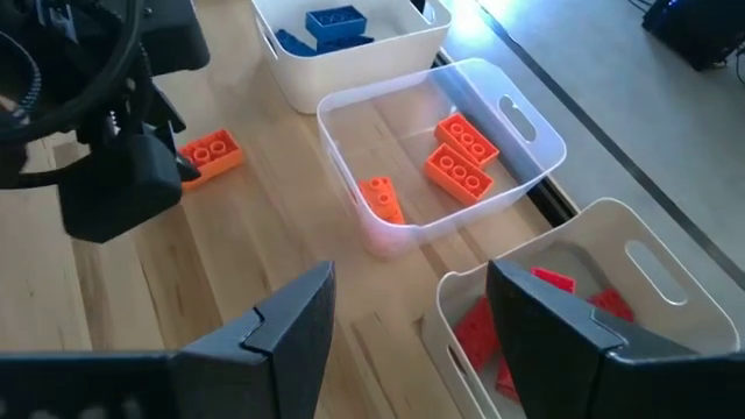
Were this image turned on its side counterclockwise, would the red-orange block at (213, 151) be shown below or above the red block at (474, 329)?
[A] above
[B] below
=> [B]
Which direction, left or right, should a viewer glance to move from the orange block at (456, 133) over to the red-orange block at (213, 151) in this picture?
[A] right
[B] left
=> [B]
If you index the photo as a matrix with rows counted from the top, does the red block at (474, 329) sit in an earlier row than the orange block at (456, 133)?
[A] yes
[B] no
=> [B]
